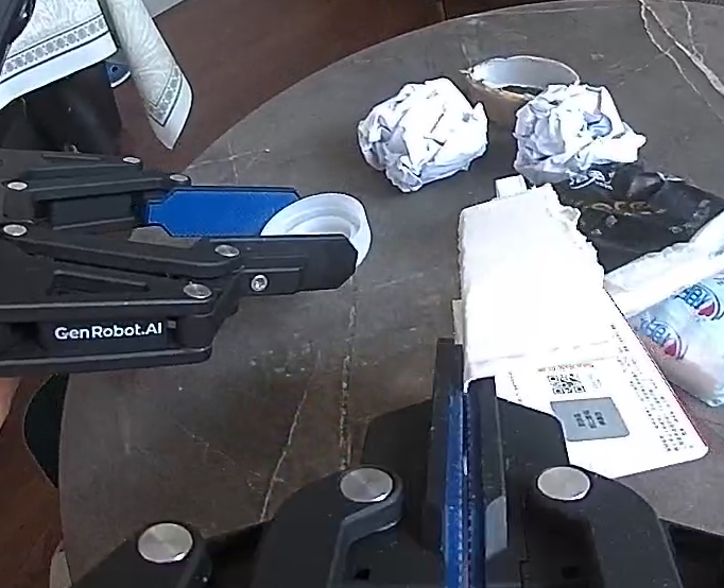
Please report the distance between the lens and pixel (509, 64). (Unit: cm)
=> Approx. 31.1cm.
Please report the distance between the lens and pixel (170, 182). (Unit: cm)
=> Approx. 22.4cm.
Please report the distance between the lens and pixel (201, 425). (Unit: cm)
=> Approx. 22.3cm.
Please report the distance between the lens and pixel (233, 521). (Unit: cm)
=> Approx. 19.6cm.
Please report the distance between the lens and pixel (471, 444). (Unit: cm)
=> Approx. 9.8cm.
